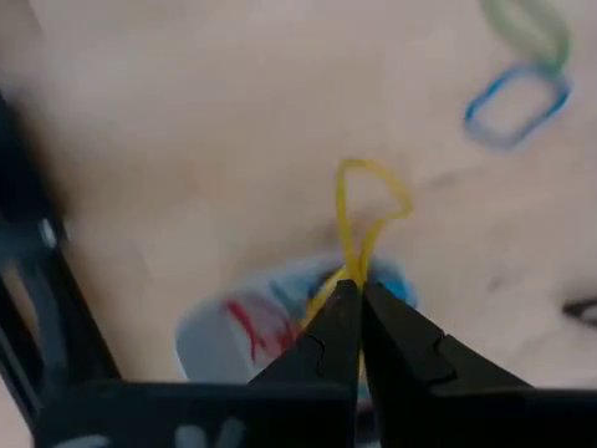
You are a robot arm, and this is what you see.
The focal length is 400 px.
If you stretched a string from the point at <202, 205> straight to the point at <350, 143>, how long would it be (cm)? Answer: Around 12 cm.
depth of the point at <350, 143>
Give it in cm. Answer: Around 28 cm.
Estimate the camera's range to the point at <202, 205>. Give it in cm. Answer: Around 30 cm.
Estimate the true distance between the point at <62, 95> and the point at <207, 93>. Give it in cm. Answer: Around 10 cm.
